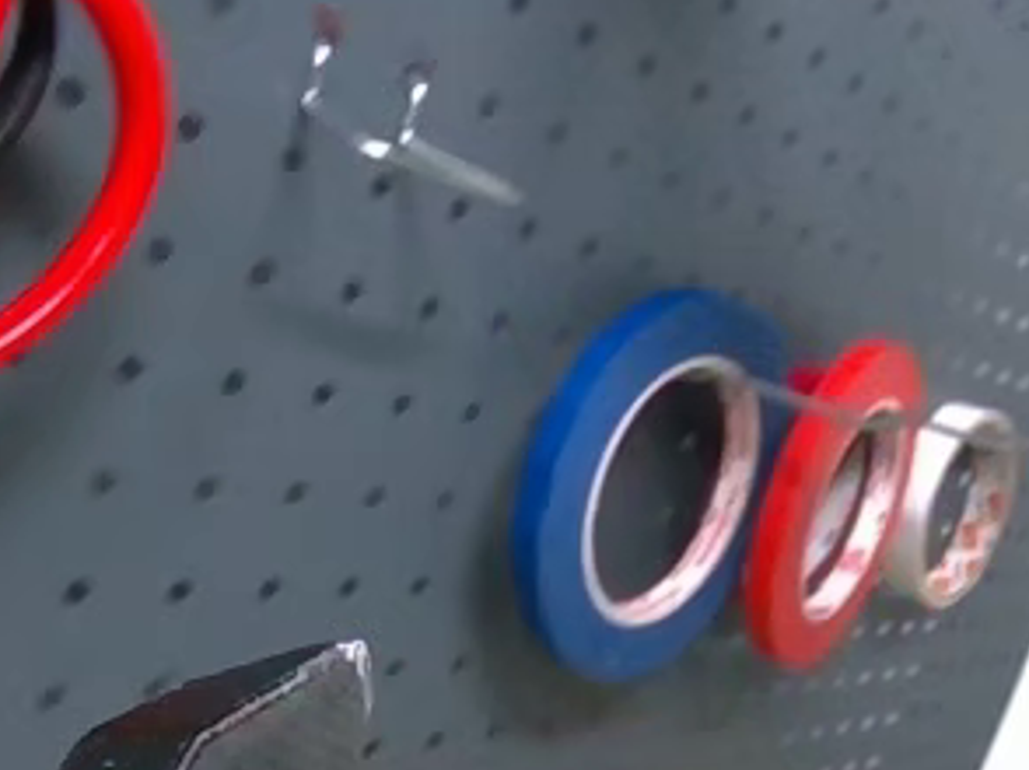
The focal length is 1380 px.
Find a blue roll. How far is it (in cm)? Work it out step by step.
Location: (684, 334)
Opposite edges: (588, 677), (693, 292)
Size in the image = sqrt((693 - 588)^2 + (677 - 292)^2) = 399 px
Actual size: about 11.1 cm
Depth = focal length * actual size / size in the image = 1380 * 11.1 / 399 = 38.4 cm
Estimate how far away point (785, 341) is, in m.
0.43
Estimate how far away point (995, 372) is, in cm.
56.2
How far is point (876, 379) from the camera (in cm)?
43.0
